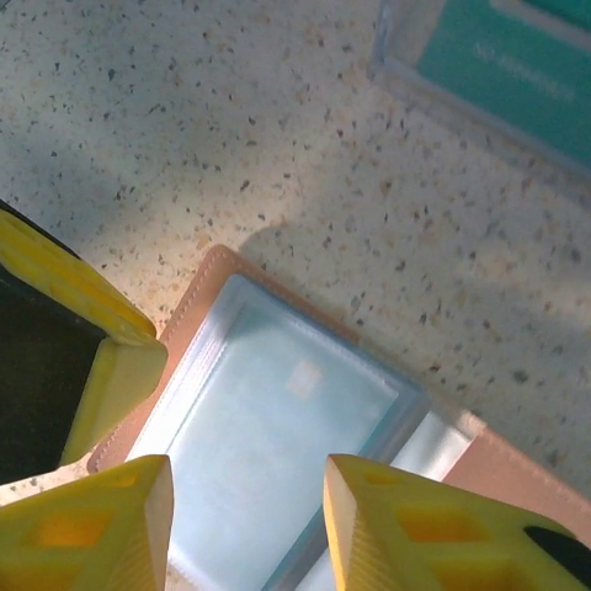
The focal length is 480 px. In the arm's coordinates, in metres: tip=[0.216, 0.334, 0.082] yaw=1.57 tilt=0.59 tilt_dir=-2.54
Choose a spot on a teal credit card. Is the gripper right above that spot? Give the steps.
Teal credit card: at (547, 69)
Spot straight below the gripper: (312, 418)
Gap right in the picture: about 0.062 m
Gap up in the picture: about 0.091 m
Picture right, in the arm's axes = (cos(yaw), sin(yaw)) = (cos(1.57), sin(1.57)) = (0.001, 1.000)
Picture up, in the arm's axes = (-sin(yaw), cos(yaw)) = (-1.000, 0.001)
Move = gap right * picture right + gap up * picture up = 0.062 * (0.001, 1.000) + 0.091 * (-1.000, 0.001) = (-0.091, 0.062) m
Target = tip + move = (0.216, 0.334) + (-0.091, 0.062) = (0.125, 0.396) m
Length of the move = sqrt((-0.091)^2 + 0.062^2) = 0.110 m
Lined up (within 0.02 m)? 0.110 >= 0.02, so no
